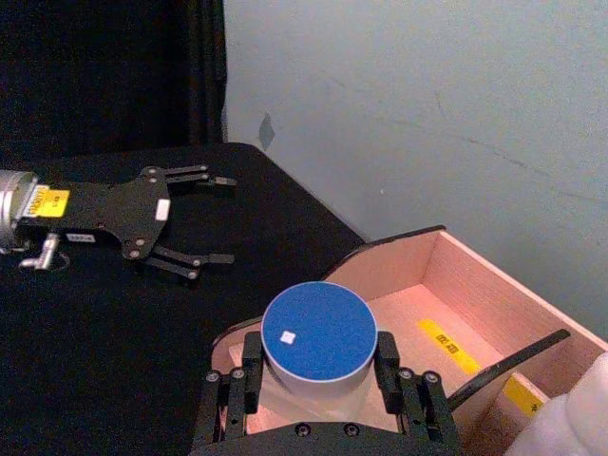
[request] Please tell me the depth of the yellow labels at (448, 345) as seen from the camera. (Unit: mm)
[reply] 264
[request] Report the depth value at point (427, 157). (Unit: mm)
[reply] 406
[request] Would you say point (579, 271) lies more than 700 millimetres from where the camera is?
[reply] no
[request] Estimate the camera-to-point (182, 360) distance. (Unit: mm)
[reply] 330
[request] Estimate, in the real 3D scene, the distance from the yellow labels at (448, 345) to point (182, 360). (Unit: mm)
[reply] 223
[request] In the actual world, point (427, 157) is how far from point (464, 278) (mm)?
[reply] 173
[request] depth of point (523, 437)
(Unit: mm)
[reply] 149
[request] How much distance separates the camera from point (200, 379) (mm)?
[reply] 315
